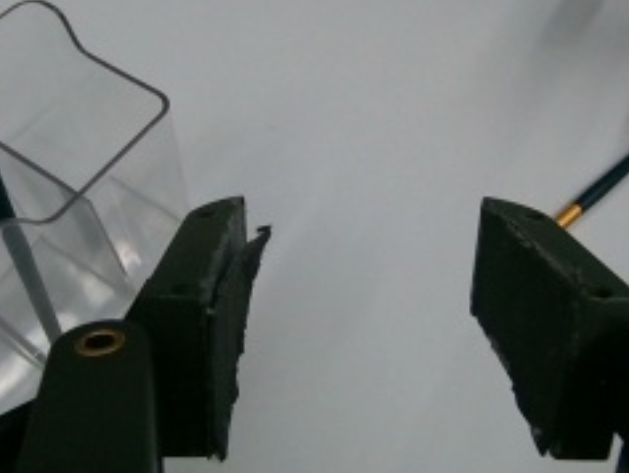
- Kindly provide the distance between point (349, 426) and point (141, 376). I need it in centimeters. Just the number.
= 17.5
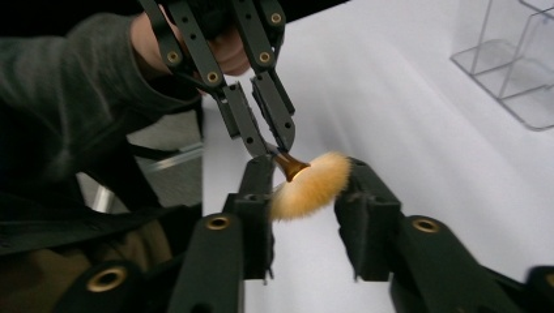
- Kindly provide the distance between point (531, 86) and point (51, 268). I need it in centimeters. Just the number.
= 44.8
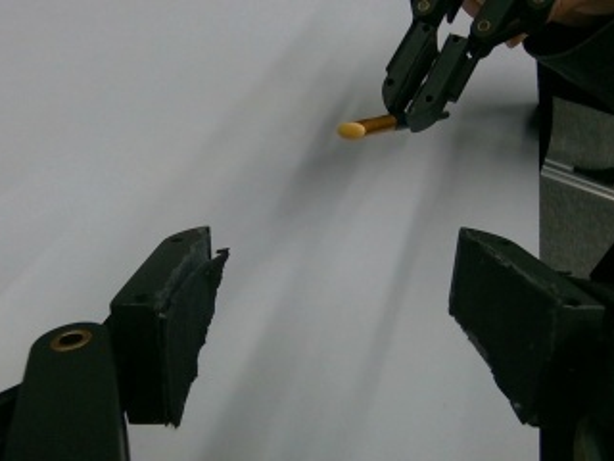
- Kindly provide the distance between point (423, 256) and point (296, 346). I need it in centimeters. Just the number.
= 9.6
